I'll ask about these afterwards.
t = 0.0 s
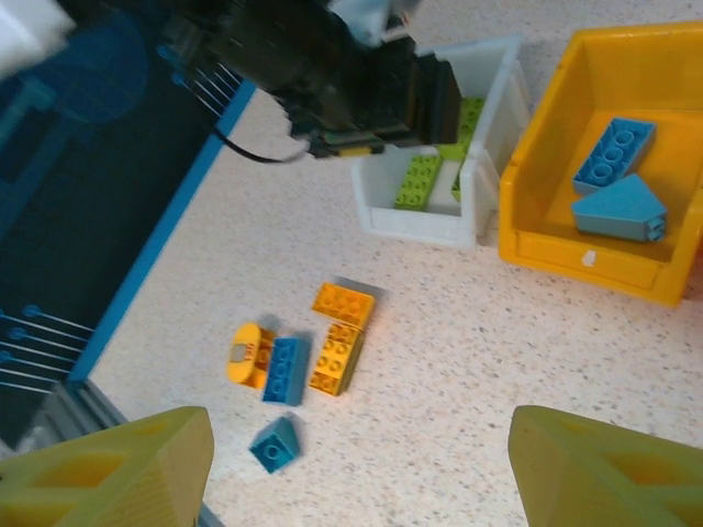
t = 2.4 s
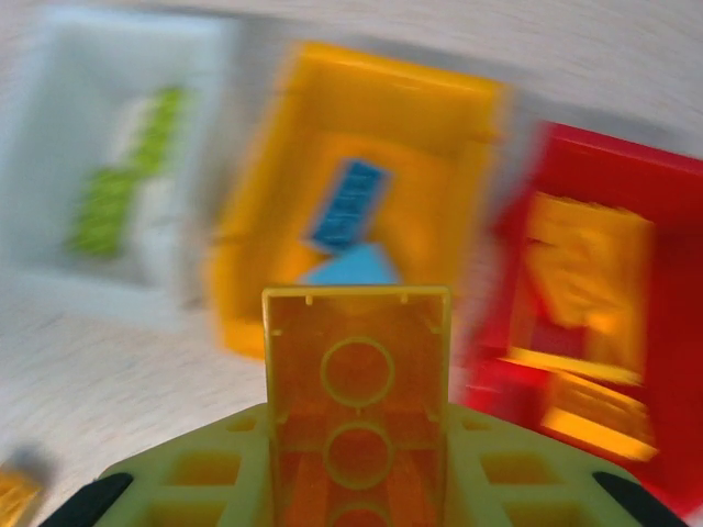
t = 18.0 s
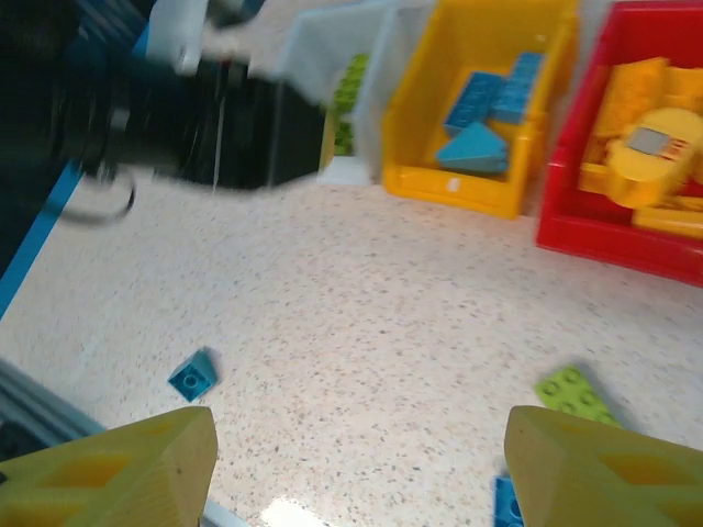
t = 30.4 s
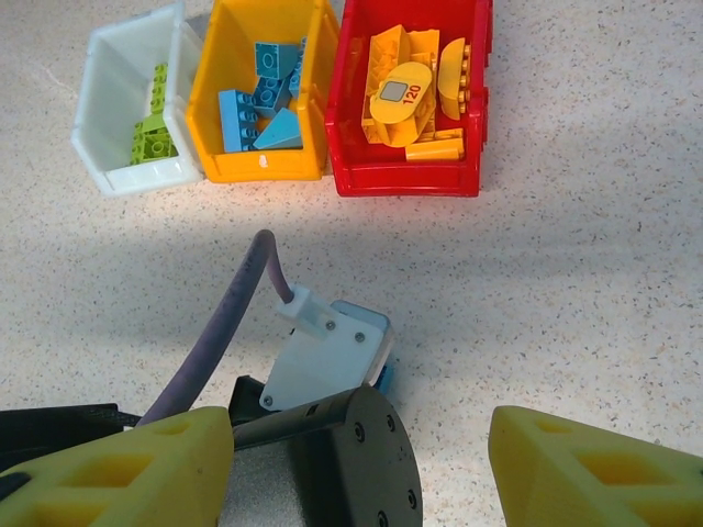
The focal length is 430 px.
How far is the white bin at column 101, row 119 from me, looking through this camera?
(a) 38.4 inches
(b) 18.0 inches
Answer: b
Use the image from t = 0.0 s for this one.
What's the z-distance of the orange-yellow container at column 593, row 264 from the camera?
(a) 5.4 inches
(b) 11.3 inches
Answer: b
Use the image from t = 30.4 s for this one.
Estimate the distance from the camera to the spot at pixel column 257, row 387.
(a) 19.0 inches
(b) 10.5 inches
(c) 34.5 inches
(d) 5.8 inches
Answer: b
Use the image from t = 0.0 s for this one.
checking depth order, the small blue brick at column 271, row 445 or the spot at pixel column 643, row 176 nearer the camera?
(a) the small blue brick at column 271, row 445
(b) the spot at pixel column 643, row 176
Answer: b
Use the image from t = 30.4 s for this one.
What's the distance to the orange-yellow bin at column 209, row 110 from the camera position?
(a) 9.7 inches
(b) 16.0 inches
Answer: b
